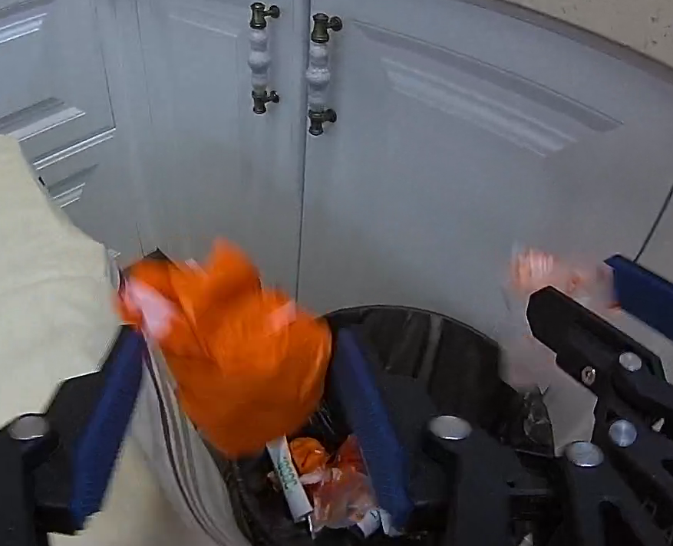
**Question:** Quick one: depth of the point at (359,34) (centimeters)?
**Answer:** 36.6 cm.

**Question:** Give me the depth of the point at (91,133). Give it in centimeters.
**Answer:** 68.2 cm.

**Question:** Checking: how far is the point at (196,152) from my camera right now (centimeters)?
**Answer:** 64.1 cm.

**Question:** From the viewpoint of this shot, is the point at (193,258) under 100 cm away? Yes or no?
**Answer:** Yes.

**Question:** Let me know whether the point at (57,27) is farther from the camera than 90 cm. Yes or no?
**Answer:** No.

